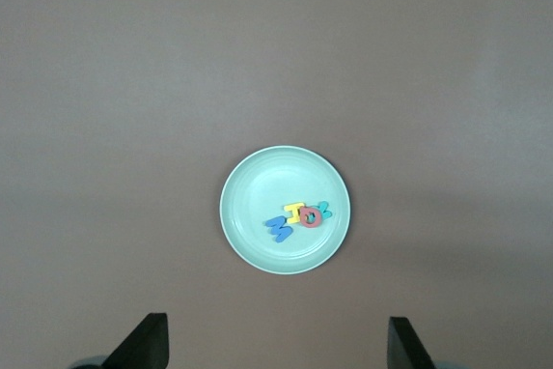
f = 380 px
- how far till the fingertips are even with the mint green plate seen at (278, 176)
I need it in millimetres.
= 428
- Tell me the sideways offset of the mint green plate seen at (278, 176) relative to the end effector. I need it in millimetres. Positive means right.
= -28
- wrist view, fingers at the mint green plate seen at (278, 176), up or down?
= up
